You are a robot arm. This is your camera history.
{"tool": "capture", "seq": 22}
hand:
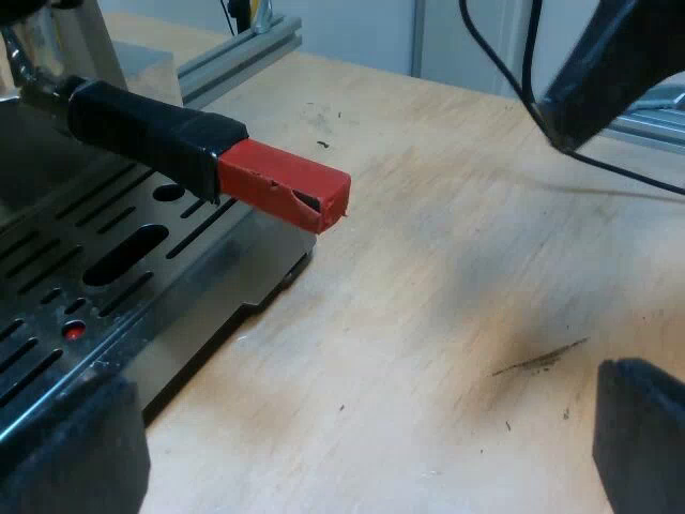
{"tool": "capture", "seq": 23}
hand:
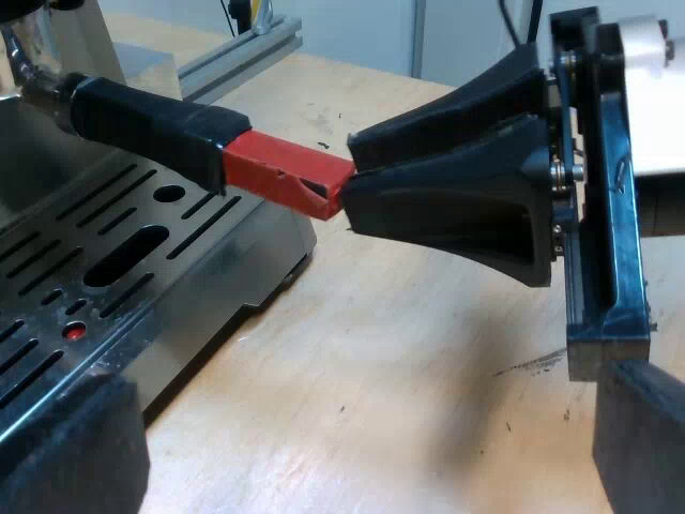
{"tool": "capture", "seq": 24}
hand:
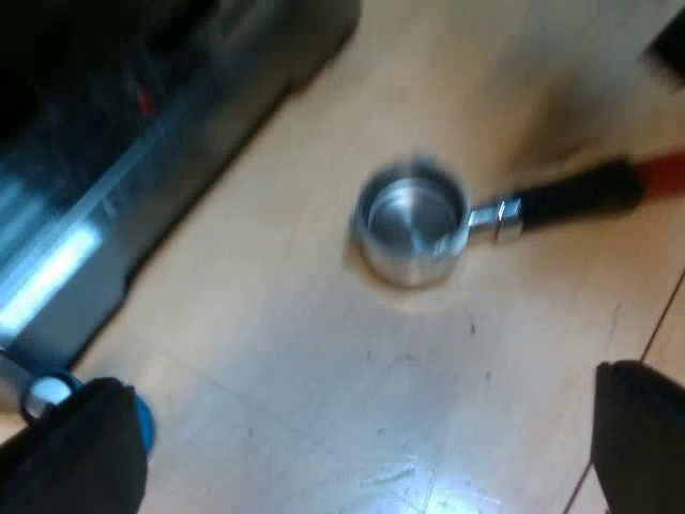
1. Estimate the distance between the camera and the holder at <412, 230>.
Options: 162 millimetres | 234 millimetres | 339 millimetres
339 millimetres
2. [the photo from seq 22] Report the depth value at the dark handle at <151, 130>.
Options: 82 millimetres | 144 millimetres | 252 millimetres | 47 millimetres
252 millimetres
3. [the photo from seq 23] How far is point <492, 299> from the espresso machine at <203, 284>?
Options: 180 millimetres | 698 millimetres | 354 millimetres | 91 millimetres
180 millimetres
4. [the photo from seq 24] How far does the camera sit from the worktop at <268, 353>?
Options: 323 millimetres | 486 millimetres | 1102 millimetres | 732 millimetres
323 millimetres
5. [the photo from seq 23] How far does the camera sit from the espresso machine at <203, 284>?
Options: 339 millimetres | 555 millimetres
339 millimetres
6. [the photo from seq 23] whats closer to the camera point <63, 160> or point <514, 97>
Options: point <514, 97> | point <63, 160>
point <514, 97>
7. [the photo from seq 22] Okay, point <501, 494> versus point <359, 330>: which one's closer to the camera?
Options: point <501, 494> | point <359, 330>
point <501, 494>
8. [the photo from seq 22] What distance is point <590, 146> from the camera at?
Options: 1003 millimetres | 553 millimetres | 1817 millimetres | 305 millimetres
553 millimetres
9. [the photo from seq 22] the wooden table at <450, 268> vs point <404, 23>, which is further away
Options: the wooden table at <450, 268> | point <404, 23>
point <404, 23>
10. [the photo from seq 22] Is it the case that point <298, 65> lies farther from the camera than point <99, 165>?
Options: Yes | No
Yes
